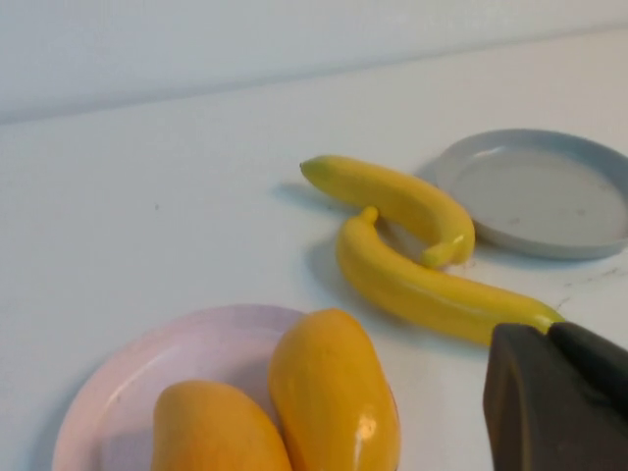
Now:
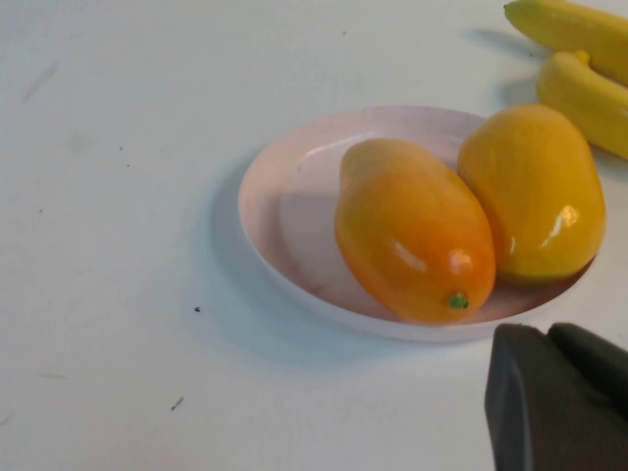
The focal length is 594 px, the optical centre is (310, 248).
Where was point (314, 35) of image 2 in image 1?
[125, 217]
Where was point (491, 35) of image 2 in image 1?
[293, 190]
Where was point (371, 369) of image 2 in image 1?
out of view
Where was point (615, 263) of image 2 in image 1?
[422, 446]
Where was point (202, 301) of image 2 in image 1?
out of view
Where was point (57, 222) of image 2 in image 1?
out of view
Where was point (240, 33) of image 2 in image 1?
[47, 227]
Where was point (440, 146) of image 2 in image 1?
[256, 340]
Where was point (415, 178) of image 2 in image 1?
[217, 452]
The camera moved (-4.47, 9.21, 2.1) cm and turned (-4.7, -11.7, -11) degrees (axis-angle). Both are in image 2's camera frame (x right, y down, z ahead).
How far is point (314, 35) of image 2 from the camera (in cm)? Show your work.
Same point in image 1: (125, 217)
Lens distortion: small
With the camera's turn undone = (125, 217) rotated by (4.7, 11.7, 11) degrees = (263, 148)
Parallax in y = 148 - 35 = 113 px
Pixels from centre = 148 - 248 = -100 px
Depth = (focal length * move down - pixels from centre * move ahead) / parallax = (594 * 9.21 - (-100) * 2.1) / 113 = (5470.74 - (-210)) / 113 = 5680.74 / 113 = 50.3 cm
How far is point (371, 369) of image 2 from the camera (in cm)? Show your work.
Same point in image 1: out of view, so can't triangulate
Depth by eye: about 25.5 cm
